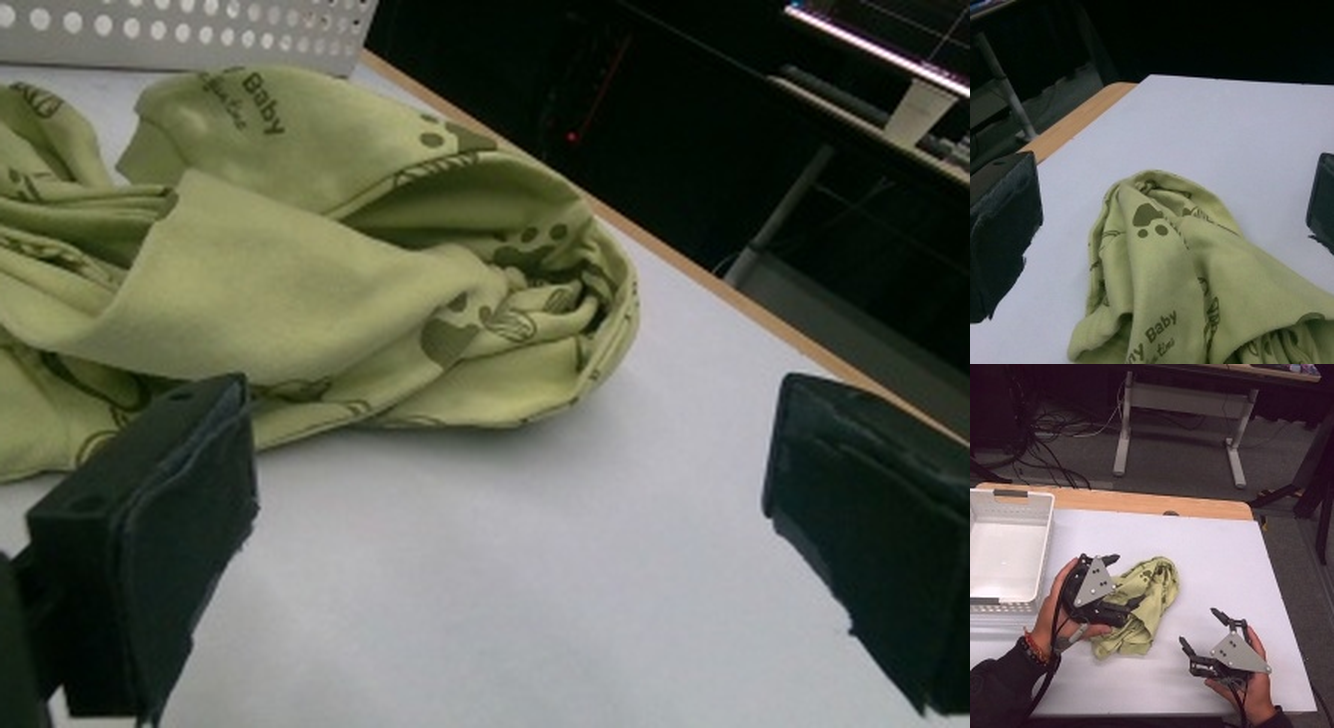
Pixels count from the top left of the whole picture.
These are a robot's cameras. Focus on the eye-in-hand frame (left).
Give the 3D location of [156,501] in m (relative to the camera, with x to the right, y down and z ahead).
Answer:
(-0.033, 0.014, 0.065)

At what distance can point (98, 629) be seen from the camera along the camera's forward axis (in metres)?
0.060

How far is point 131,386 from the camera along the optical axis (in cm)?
17.0

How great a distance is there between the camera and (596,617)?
0.188 metres

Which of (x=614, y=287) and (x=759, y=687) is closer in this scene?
(x=759, y=687)

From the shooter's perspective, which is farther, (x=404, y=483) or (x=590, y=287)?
(x=590, y=287)

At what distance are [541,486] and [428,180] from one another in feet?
0.352

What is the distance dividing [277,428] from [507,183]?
11.3cm

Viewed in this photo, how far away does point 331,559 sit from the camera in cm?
16.7

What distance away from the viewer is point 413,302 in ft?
0.612

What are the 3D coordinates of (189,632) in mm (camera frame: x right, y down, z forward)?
(-34, 31, 73)

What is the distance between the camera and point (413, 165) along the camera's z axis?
201 mm

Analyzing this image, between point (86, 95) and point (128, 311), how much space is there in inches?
9.30

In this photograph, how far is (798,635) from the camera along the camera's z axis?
0.217 meters

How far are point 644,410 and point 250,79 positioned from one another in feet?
0.651

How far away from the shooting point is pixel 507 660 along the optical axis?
16.6cm

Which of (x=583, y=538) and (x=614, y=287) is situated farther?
(x=614, y=287)
